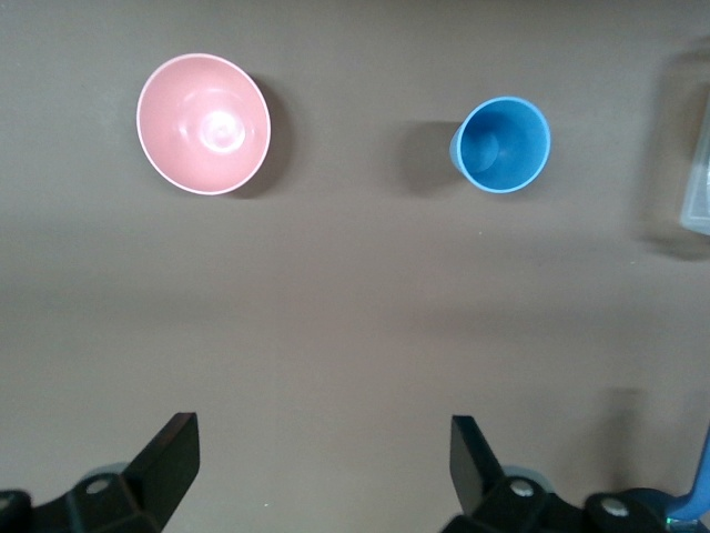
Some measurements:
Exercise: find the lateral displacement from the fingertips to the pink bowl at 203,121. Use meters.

Probably 0.155 meters to the left.

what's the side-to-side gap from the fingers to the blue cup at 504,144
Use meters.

Roughly 0.173 meters to the right for the blue cup at 504,144.

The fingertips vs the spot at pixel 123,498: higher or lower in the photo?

In the photo, the fingertips appear higher than the spot at pixel 123,498.

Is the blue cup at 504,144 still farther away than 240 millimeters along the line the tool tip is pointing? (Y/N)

Y

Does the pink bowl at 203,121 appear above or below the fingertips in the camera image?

The pink bowl at 203,121 appears above the fingertips in the camera image.

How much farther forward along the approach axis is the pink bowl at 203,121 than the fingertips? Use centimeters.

Around 32.9 centimeters to go.

